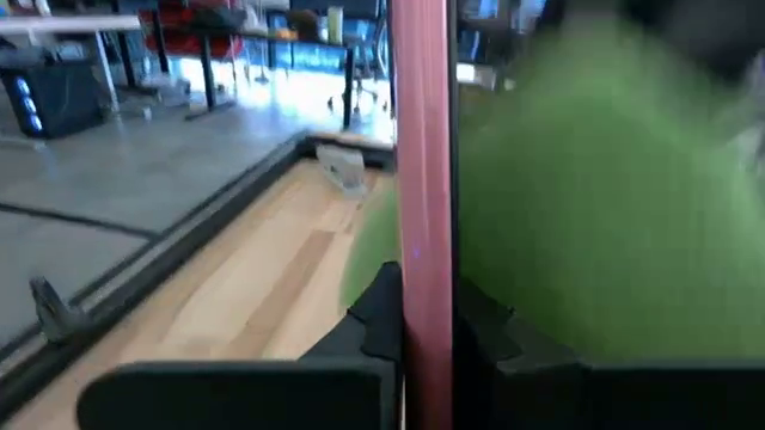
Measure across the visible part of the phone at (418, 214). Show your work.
Physical span ≈ 1.0 cm
Edge pixels: (399, 215), (455, 214)
Span in pixels = sqrt((455 - 399)^2 + (215 - 214)^2) = 56 px
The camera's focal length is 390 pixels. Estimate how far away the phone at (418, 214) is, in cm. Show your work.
Distance = focal length * physical span / span in pixels = 390 * 1.0 / 56 = 7.0 cm
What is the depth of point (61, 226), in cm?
173.0
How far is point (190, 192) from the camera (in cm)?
207.3
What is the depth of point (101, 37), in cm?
276.9
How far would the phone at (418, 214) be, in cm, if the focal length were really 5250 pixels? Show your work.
Distance = focal length * physical span / span in pixels = 5250 * 1.0 / 56 = 93.8 cm
